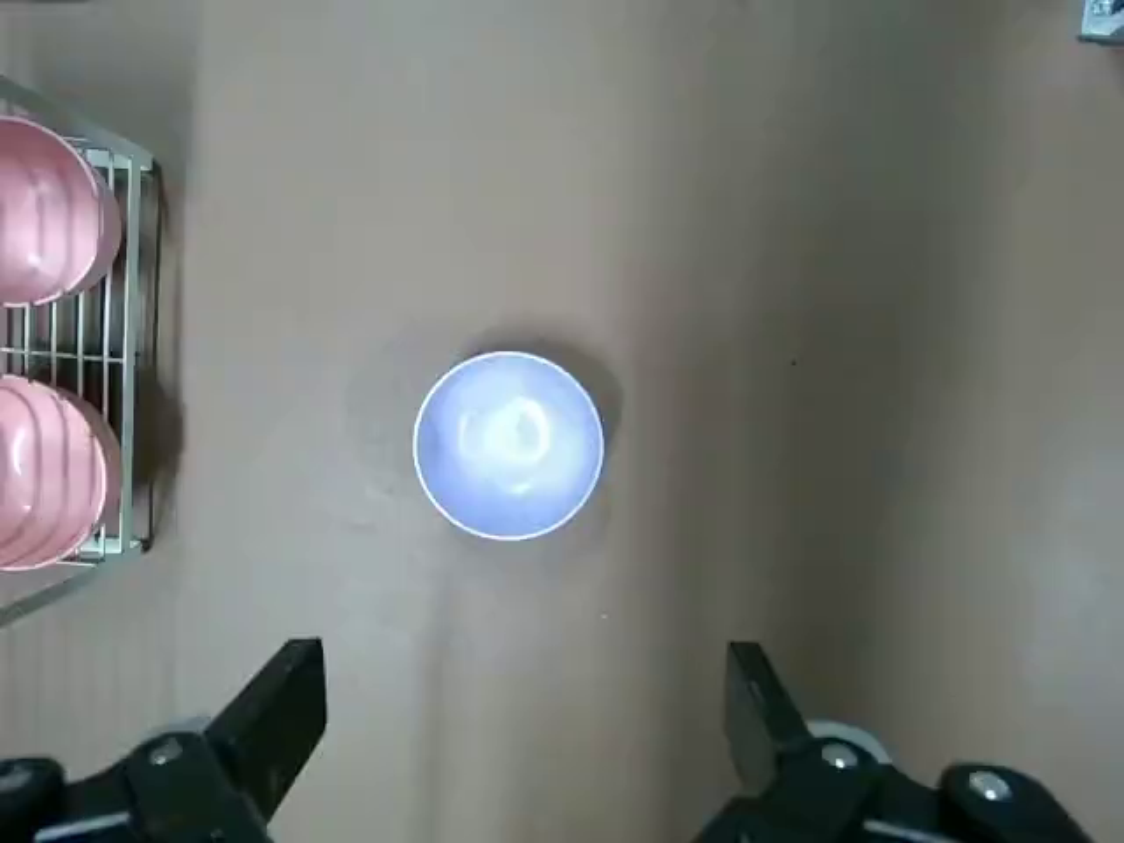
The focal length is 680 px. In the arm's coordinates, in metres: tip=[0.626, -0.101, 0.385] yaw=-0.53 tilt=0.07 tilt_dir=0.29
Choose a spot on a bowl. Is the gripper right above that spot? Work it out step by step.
Bowl: at (510, 438)
Going straight down, the gripper lands at: (541, 458)
Error right in the image ≈ -0.024 m
Error up in the image ≈ 0.015 m
Image right, in the arm's axes = (cos(yaw), sin(yaw)) = (cos(-0.53), sin(-0.53)) = (0.863, -0.506)
Image up, in the arm's axes = (-sin(yaw), cos(yaw)) = (0.506, 0.863)
Move = error right × image right + error up × image up = -0.024 × (0.863, -0.506) + 0.015 × (0.506, 0.863) = (-0.013, 0.025) m
Goal = tip + move = (0.626, -0.101) + (-0.013, 0.025) = (0.613, -0.076) m
Distance to move = √((-0.013)² + 0.025²) = 0.028 m
Lined up (within 0.02 m)? 0.028 ≥ 0.02, so no
